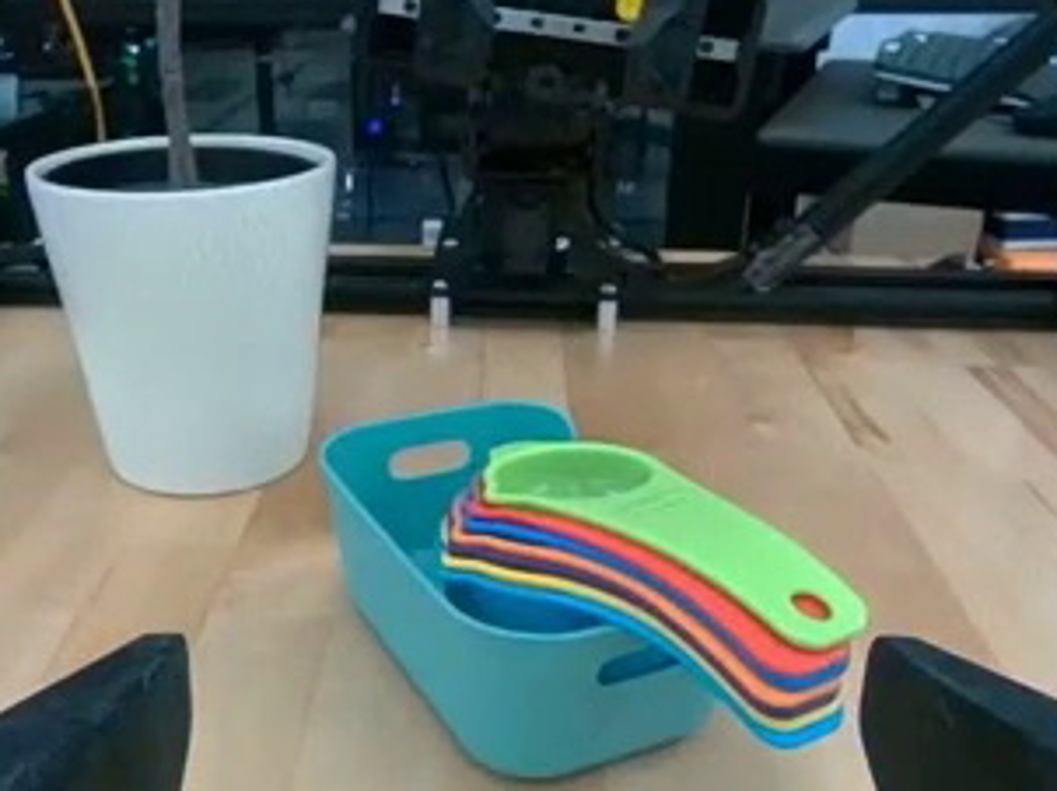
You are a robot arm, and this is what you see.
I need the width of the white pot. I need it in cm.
10.8 cm
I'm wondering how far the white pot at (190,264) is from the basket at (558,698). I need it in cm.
23.6 cm
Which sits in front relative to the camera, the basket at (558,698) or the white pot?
the basket
